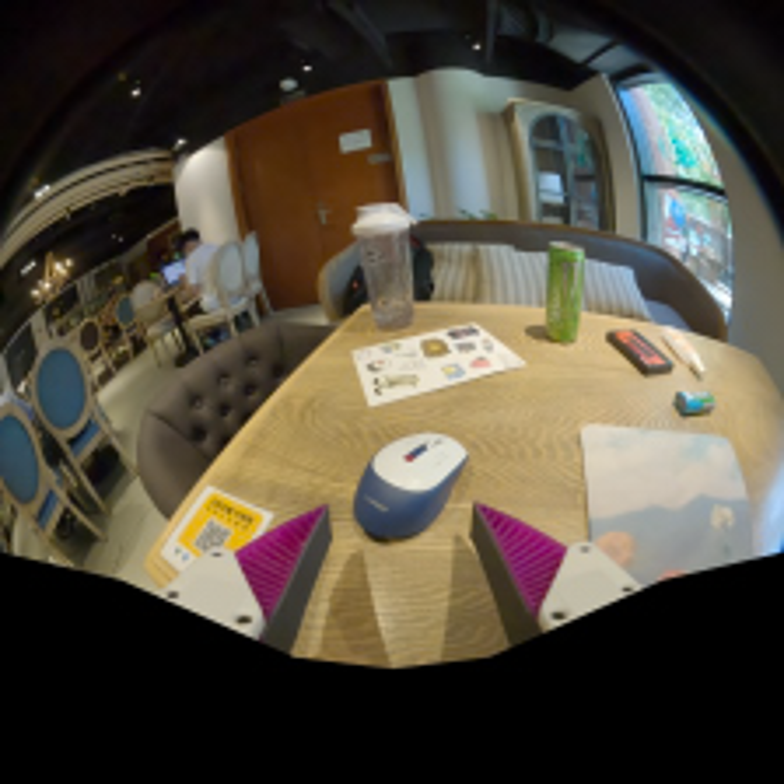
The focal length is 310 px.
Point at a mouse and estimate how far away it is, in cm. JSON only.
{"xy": [404, 488], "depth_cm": 21.9}
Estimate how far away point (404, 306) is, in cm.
51.6
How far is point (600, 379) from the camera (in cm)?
33.7
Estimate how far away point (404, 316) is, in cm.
52.5
